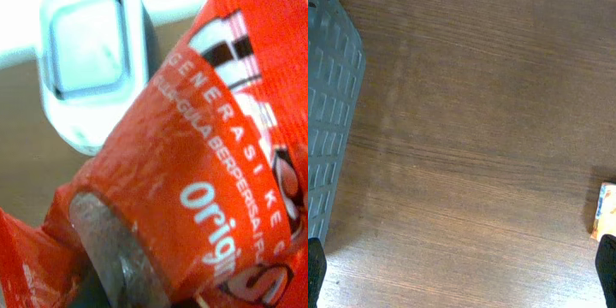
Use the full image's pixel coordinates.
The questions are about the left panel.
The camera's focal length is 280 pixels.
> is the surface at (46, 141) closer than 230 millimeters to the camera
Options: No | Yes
No
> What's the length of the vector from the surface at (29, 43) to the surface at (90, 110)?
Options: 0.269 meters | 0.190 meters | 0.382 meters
0.190 meters
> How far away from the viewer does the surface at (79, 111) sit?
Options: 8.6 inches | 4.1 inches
8.6 inches
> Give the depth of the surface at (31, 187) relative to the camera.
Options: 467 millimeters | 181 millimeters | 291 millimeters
291 millimeters
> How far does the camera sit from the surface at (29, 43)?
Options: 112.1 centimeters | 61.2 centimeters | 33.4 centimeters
33.4 centimeters
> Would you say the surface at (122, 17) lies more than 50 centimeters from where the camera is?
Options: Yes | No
No
